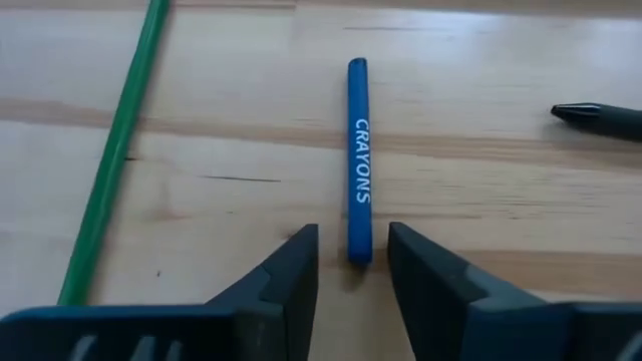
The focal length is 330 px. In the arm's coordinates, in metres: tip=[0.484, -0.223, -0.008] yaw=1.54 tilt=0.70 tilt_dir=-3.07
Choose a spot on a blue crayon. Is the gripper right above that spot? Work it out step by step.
Blue crayon: at (358, 159)
Going straight down, the gripper lands at: (358, 235)
Gap right in the picture ≈ 0.001 m
Gap up in the picture ≈ 0.025 m
Picture right, in the arm's axes = (cos(yaw), sin(yaw)) = (cos(1.54), sin(1.54)) = (0.031, 1.000)
Picture up, in the arm's axes = (-sin(yaw), cos(yaw)) = (-1.000, 0.031)
Move = gap right × picture right + gap up × picture up = 0.001 × (0.031, 1.000) + 0.025 × (-1.000, 0.031) = (-0.025, 0.002) m
Goal = tip + move = (0.484, -0.223) + (-0.025, 0.002) = (0.459, -0.221) m
Distance to move = √((-0.025)² + 0.002²) = 0.025 m
Lined up (within 0.02 m)? 0.025 ≥ 0.02, so no
